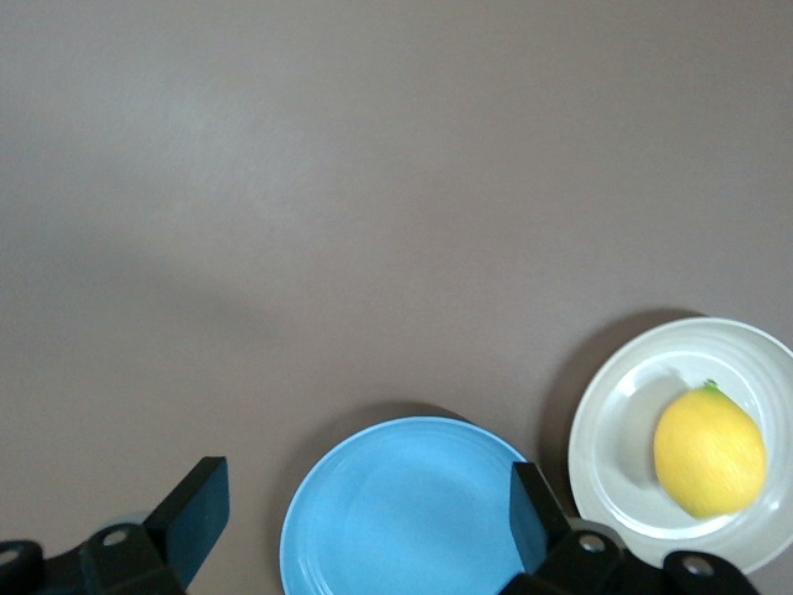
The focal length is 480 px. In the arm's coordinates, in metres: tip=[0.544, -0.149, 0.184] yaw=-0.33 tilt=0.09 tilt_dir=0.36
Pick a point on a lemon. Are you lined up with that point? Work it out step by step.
Lemon: at (709, 449)
Where the gripper would land: (369, 379)
Error right in the picture: about 0.217 m
Error up in the picture: about -0.041 m
Picture right, in the arm's axes = (cos(yaw), sin(yaw)) = (cos(-0.33), sin(-0.33)) = (0.946, -0.324)
Picture up, in the arm's axes = (-sin(yaw), cos(yaw)) = (0.324, 0.946)
Move = error right * picture right + error up * picture up = 0.217 * (0.946, -0.324) + (-0.041) * (0.324, 0.946) = (0.192, -0.109) m
New position = tip + move = (0.544, -0.149) + (0.192, -0.109) = (0.736, -0.258) m
Distance to move = sqrt(0.192^2 + (-0.109)^2) = 0.221 m
Lined up (within 0.02 m)? 0.221 >= 0.02, so no
